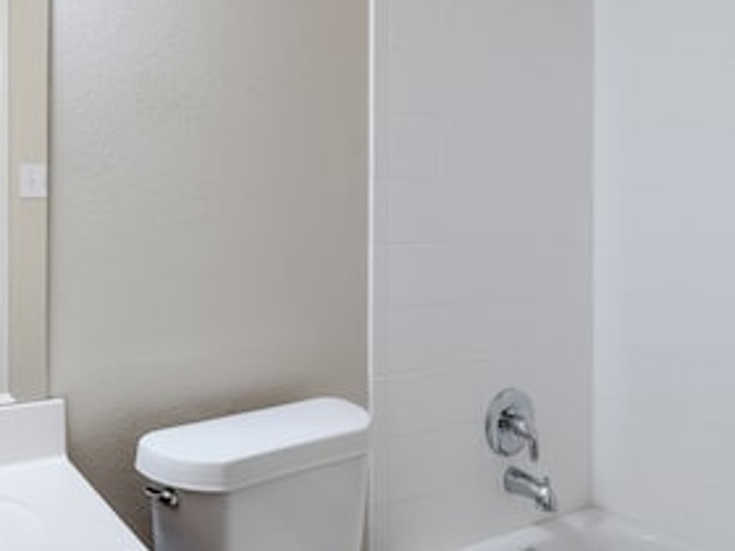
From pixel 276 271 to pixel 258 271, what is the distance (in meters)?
0.04

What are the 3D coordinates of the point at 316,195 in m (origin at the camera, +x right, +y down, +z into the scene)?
(-0.11, -0.18, 1.63)

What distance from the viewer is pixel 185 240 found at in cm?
146

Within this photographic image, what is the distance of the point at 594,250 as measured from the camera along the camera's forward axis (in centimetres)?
216

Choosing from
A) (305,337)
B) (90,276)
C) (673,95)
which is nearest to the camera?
(90,276)

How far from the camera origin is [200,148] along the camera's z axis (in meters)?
1.46

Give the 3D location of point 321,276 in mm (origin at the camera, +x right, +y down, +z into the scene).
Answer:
(-105, -1, 1652)

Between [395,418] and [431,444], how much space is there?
0.43 feet

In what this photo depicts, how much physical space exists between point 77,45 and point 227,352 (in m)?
0.65

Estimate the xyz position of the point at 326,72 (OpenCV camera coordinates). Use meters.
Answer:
(-0.09, -0.45, 1.62)

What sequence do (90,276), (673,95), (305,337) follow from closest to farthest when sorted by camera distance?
(90,276)
(305,337)
(673,95)

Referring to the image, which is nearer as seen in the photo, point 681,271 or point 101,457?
point 101,457

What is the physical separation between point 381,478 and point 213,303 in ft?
1.92

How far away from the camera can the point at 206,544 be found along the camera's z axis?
1.25m

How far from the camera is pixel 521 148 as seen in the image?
77.4 inches

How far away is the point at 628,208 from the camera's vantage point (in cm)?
207

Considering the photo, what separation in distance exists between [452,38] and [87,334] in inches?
42.8

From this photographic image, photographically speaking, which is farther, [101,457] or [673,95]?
[673,95]

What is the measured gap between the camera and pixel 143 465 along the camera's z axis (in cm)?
127

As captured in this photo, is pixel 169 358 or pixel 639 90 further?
pixel 639 90

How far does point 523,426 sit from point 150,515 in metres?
0.97

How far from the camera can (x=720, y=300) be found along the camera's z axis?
6.21ft

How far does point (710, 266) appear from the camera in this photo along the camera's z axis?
1.91 metres
